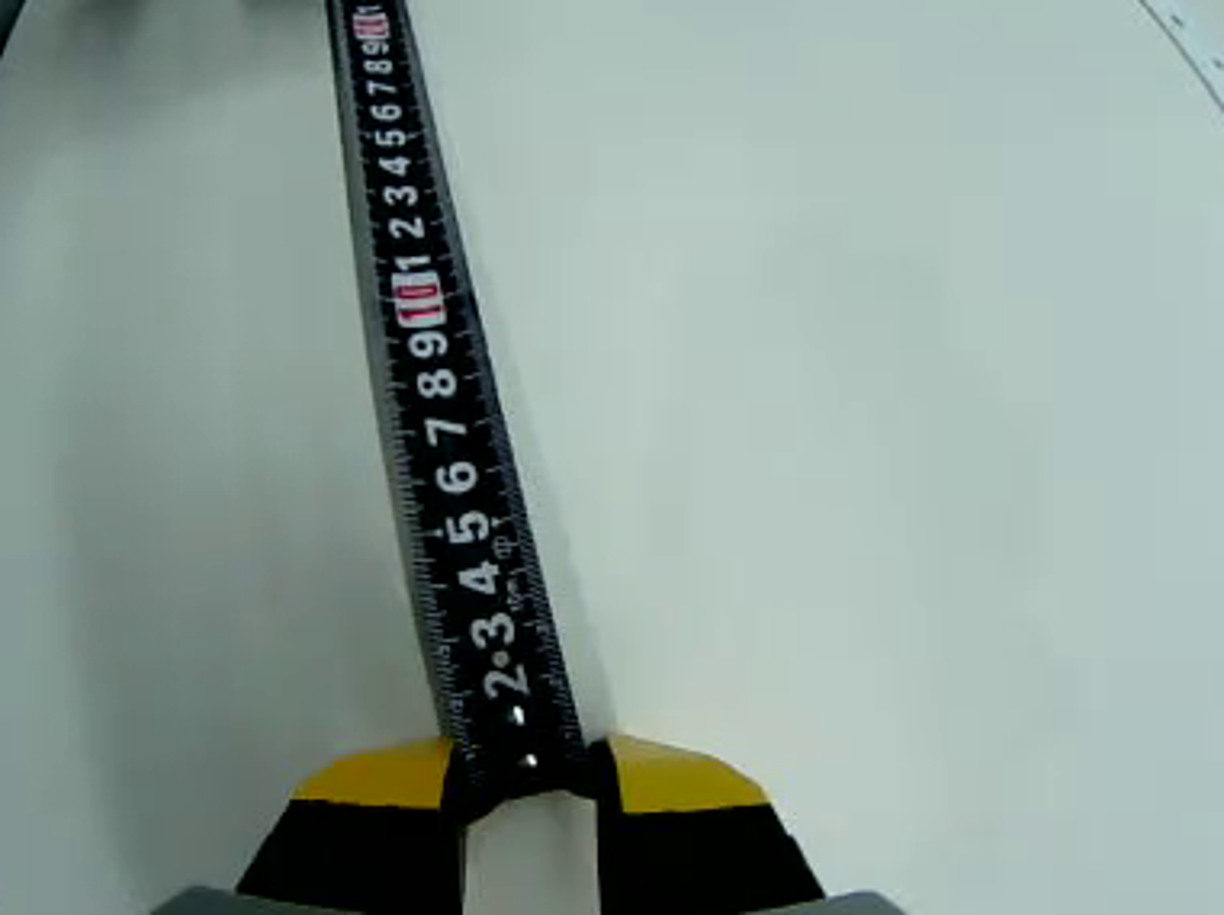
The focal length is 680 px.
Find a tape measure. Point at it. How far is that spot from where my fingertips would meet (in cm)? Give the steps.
Where the fingertips would meet: pixel (536, 734), depth ~ 12.5 cm
Tape measure: pixel (470, 553), depth ~ 12.8 cm
Forward = object depth - fingertip depth = 12.8 - 12.5 = 0.3 cm
Right of the fingertips ~ -1.3 cm
Down from the fingertips ~ -3.7 cm
Total distance = sqrt(forward**2 + right**2 + down**2) = sqrt(0.3**2 + (-1.3)**2 + (-3.7)**2) = 3.9 cm
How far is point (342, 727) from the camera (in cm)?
13.1
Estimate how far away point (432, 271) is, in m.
0.148
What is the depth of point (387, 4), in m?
0.181
